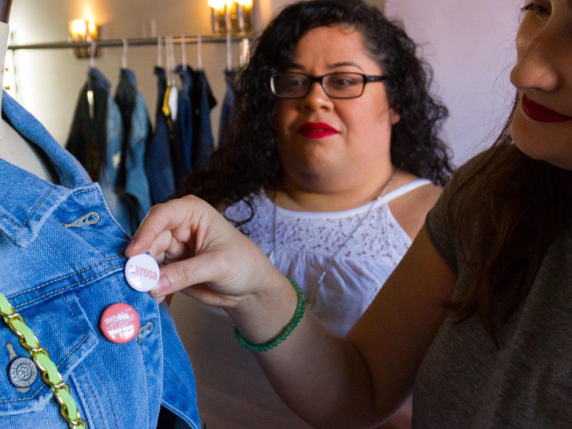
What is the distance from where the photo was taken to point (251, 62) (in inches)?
73.6

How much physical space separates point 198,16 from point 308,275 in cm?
250

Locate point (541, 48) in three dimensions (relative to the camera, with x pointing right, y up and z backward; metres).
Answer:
(0.29, 0.19, -0.78)

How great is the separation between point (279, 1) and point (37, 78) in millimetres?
1829

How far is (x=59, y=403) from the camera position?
623mm

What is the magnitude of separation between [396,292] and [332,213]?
628 millimetres

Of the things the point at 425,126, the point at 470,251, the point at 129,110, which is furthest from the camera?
the point at 129,110

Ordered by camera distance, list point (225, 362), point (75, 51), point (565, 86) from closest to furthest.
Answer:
point (565, 86) → point (225, 362) → point (75, 51)

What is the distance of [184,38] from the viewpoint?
2938 mm

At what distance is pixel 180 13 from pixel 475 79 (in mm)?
1994

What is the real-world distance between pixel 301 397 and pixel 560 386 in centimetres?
41

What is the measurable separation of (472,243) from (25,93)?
379 cm

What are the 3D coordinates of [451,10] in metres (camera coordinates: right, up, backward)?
(0.57, 0.70, -2.38)

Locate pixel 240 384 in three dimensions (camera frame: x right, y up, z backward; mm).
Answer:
(-99, -374, -1565)

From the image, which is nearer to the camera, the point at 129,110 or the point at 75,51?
the point at 129,110

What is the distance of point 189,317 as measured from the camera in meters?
1.64

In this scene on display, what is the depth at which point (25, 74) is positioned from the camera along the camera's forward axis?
425 centimetres

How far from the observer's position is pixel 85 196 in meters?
0.74

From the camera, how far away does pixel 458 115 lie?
2.48 m

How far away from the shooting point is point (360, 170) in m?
1.77

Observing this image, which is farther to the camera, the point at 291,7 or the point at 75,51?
the point at 75,51

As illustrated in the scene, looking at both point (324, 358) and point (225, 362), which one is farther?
point (225, 362)

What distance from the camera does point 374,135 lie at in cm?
180
